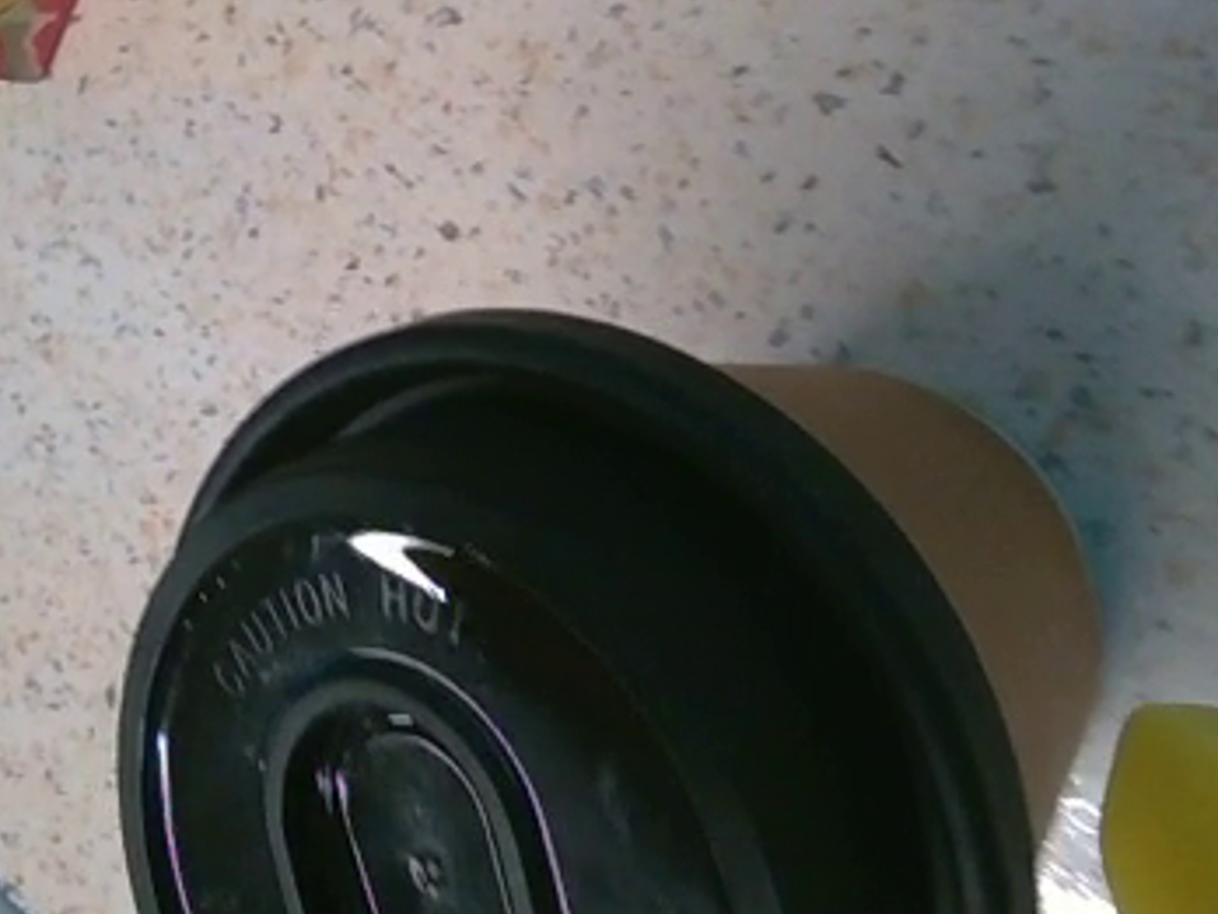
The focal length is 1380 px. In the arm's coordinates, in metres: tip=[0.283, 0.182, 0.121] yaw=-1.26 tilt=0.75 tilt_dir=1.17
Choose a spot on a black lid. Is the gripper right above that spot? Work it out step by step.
Black lid: at (568, 751)
Spot straight below the gripper: (568, 745)
Gap right in the picture ~ -0.001 m
Gap up in the picture ~ -0.001 m
Picture right, in the arm's axes = (cos(yaw), sin(yaw)) = (cos(-1.26), sin(-1.26)) = (0.306, -0.952)
Picture up, in the arm's axes = (-sin(yaw), cos(yaw)) = (0.952, 0.306)
Move = gap right * picture right + gap up * picture up = -0.001 * (0.306, -0.952) + (-0.001) * (0.952, 0.306) = (-0.001, 0.001) m
Goal = tip + move = (0.283, 0.182) + (-0.001, 0.001) = (0.282, 0.183) m
Length of the move = sqrt((-0.001)**2 + 0.001**2) = 0.001 m
Lined up (within 0.02 m)? 0.001 < 0.02, so yes
